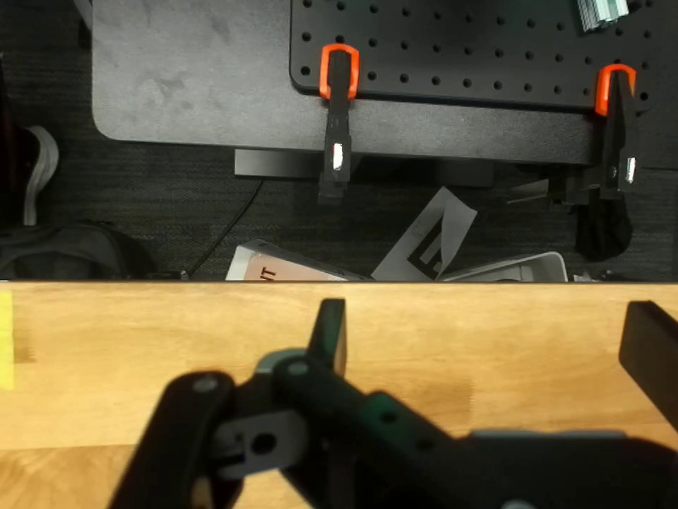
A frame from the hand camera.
Q: How far does the surface at (416, 213) lie from the point of view of this shot? Round it.
A: 4 feet.
Q: dist the surface at (30, 61) to the surface at (468, 251)? Round it.
A: 4 feet.
Q: I need to know: is the surface at (480, 215) over 2 feet from the camera?
A: Yes.
Q: Which one is deeper in the image, the surface at (454, 417) or the surface at (34, 145)?
A: The surface at (34, 145).
